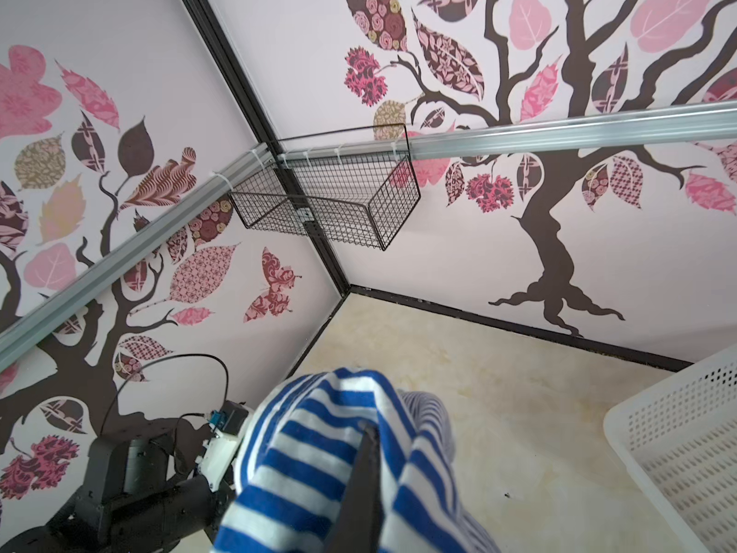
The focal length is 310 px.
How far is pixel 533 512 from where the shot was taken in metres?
0.470

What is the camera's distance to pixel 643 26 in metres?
0.317

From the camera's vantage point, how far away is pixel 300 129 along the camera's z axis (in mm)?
681

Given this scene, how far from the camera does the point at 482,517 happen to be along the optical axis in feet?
1.605

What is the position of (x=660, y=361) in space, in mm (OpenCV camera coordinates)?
(536, 145, 542)

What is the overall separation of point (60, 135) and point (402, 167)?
532mm

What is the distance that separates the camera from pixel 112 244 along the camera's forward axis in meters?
0.550

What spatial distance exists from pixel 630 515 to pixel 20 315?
910 millimetres

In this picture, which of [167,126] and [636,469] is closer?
[636,469]

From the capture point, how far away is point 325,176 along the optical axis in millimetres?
734

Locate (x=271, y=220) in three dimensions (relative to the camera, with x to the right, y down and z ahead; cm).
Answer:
(-23.1, -12.8, 75.8)

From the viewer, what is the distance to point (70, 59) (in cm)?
47.6

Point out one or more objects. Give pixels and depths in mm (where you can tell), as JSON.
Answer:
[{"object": "wire basket", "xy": [334, 211]}, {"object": "laundry basket", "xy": [731, 369], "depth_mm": 432}]

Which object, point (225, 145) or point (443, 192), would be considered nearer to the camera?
point (443, 192)

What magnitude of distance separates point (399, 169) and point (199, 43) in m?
0.450

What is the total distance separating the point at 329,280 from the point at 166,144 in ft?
1.736

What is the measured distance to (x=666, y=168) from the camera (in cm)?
39.5

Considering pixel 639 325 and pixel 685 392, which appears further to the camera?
pixel 639 325
